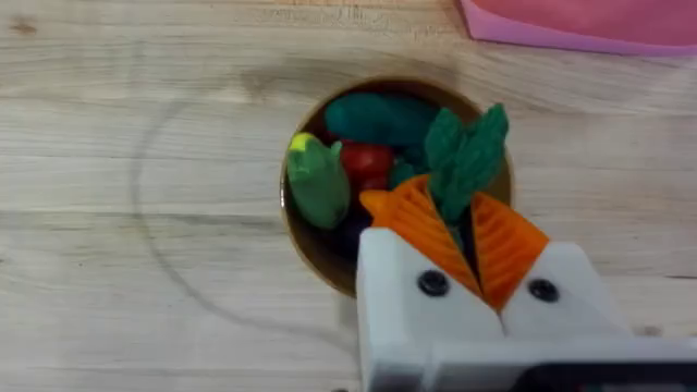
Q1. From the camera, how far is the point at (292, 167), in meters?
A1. ~0.230 m

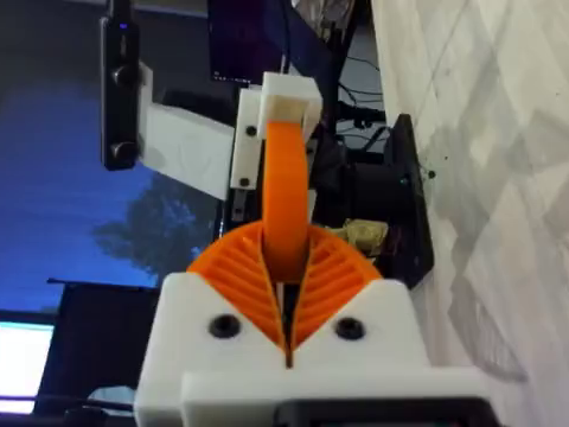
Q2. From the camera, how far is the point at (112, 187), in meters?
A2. ~2.651 m

